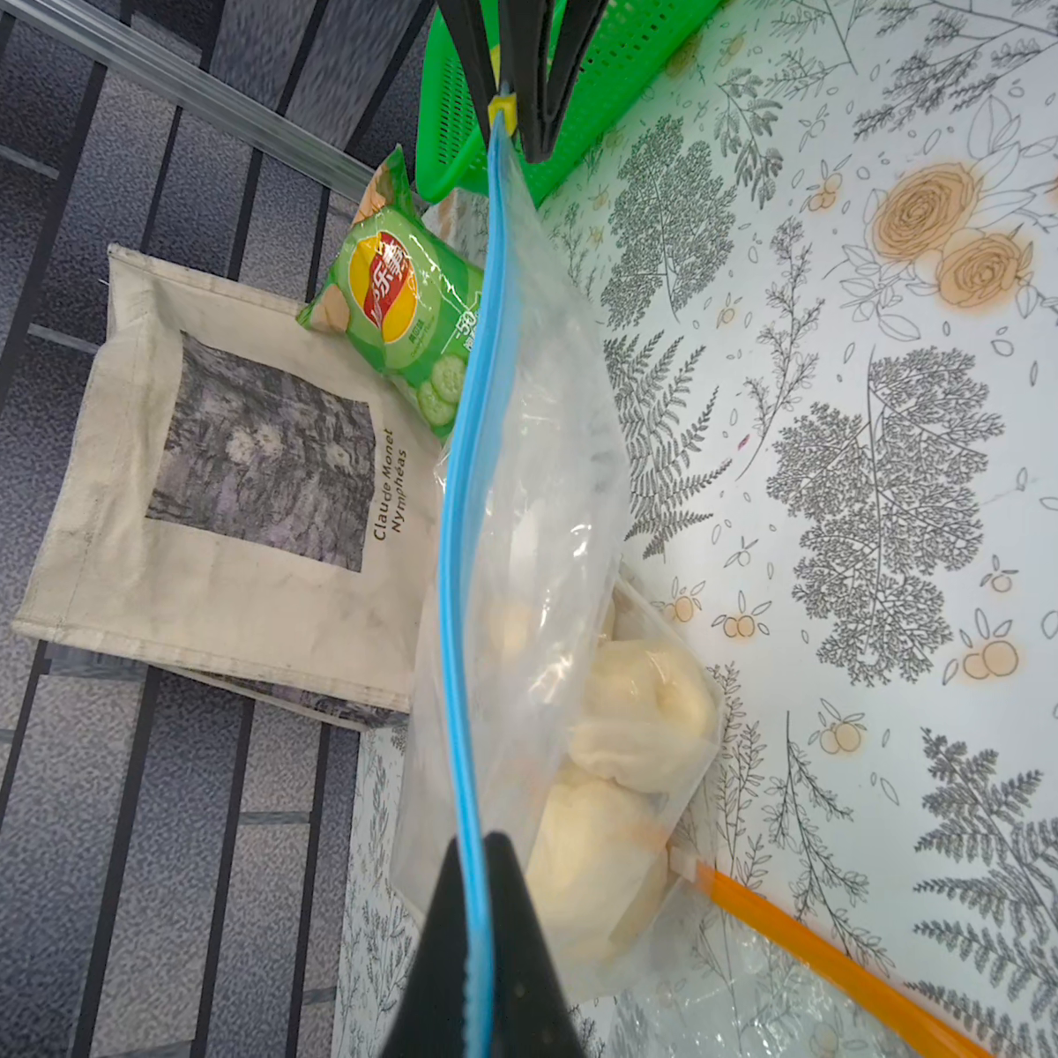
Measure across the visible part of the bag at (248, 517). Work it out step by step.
Real size ≈ 30.2 cm
Opposite edges: (208, 673), (298, 326)
Size in pixels = √((298 − 208)² + (673 − 326)²) = 358 px
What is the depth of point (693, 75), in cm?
39.9
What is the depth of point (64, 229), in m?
0.625
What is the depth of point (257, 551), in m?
0.450
